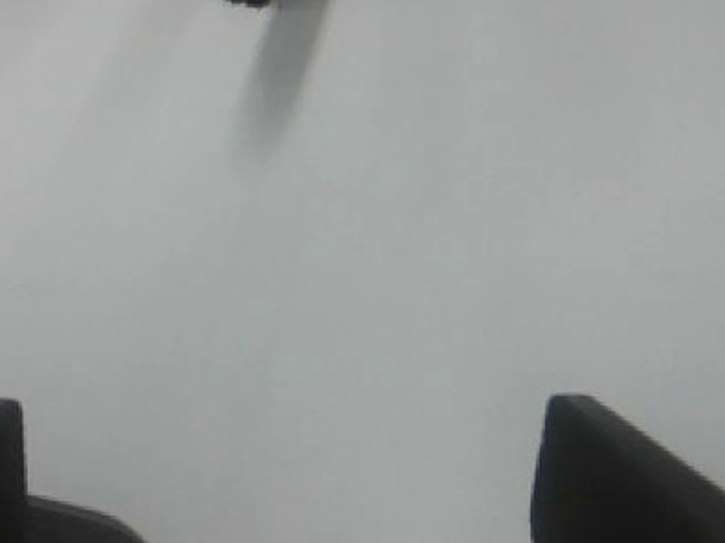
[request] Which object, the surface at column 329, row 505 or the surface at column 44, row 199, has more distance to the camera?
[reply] surface at column 44, row 199
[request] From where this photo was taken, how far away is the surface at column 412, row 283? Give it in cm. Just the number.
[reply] 43.0
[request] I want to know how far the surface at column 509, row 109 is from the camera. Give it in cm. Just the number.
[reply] 48.6
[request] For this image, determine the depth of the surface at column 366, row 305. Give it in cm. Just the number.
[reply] 42.4
